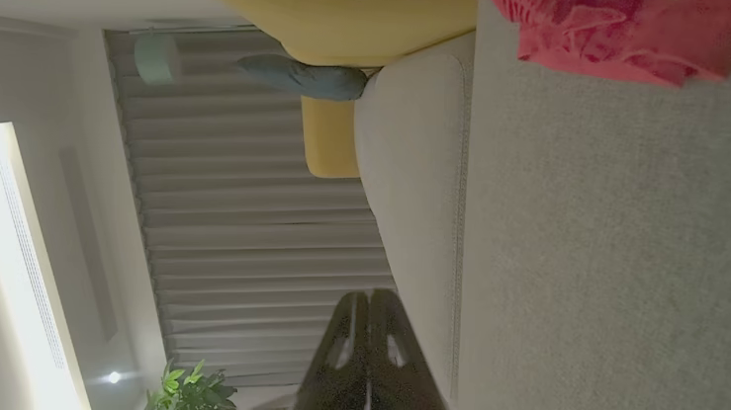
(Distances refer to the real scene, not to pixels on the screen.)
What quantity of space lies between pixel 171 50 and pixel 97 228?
1581 millimetres

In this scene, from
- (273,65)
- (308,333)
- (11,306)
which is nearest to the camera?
(273,65)

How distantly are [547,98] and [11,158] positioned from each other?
129.92 inches

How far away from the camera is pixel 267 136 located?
383.5 centimetres

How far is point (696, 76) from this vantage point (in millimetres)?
151

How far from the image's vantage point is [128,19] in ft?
10.353

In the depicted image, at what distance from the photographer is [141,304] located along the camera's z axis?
4.027 metres

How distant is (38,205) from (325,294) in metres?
2.153

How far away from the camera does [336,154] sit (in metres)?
2.982

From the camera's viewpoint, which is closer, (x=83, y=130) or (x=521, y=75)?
(x=521, y=75)

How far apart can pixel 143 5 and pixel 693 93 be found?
2902 millimetres

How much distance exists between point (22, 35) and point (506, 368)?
3.734 m

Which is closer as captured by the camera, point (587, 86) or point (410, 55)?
point (587, 86)

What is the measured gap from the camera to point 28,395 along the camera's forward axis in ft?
9.054

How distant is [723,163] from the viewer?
0.142 m

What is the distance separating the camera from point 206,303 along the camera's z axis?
13.348 feet

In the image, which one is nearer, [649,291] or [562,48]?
[649,291]

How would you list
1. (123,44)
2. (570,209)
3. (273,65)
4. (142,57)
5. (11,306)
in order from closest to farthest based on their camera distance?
(570,209) < (273,65) < (11,306) < (142,57) < (123,44)

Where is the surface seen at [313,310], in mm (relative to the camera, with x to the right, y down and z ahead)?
(-455, 916, 4138)

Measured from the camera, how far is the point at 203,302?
4.068 meters

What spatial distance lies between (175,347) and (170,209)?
1.228 meters

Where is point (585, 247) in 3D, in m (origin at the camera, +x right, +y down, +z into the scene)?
(0.096, 0.019, 0.211)

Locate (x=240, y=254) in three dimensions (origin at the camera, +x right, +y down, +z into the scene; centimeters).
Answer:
(-102.9, 41.0, 399.9)
